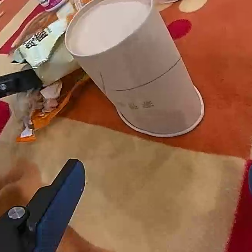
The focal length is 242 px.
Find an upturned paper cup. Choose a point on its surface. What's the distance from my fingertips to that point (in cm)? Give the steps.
Where the fingertips would meet: at (163, 165), depth ≈ 12.9 cm
Upturned paper cup: at (132, 64), depth ≈ 11.8 cm
Forward = object depth - fingertip depth = 11.8 - 12.9 = -1.1 cm
Right of the fingertips ≈ -1.5 cm
Down from the fingertips ≈ -5.4 cm
Distance = sqrt(forward^2 + right^2 + down^2) = sqrt((-1.1)^2 + (-1.5)^2 + (-5.4)^2) = 5.7 cm
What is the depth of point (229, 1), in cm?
23.6
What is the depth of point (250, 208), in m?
0.124
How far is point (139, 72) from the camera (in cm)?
12.3
